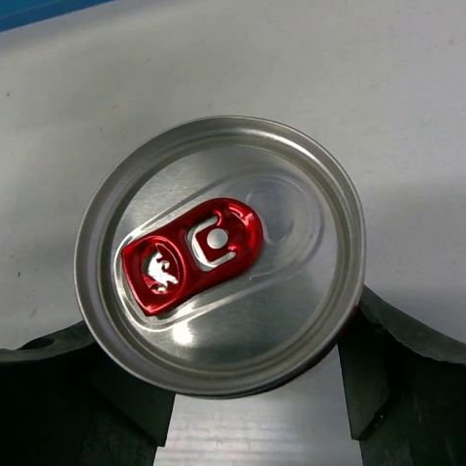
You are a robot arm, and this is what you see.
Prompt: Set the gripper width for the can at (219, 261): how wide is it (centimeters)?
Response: Around 6.8 cm across.

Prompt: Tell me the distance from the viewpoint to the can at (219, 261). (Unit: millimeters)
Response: Around 89 mm.

